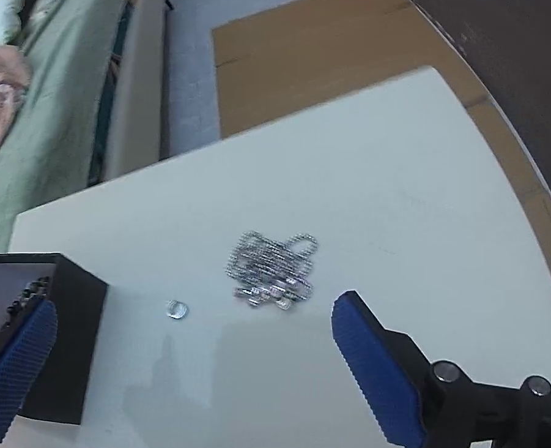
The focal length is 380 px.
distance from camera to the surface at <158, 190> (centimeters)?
31 cm
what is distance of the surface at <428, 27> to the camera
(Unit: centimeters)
93 cm
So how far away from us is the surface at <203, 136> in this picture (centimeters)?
98 cm
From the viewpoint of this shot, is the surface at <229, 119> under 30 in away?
no
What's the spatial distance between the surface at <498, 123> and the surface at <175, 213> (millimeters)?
780 mm
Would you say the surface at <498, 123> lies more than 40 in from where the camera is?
no
